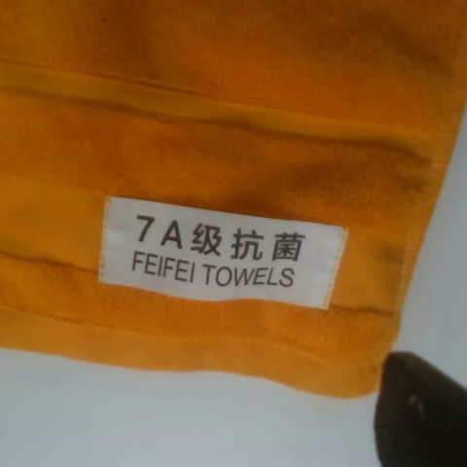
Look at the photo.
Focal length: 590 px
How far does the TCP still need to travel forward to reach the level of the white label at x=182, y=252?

About 7.9 cm along the axis.

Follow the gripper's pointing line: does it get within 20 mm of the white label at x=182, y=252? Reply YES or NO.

YES.

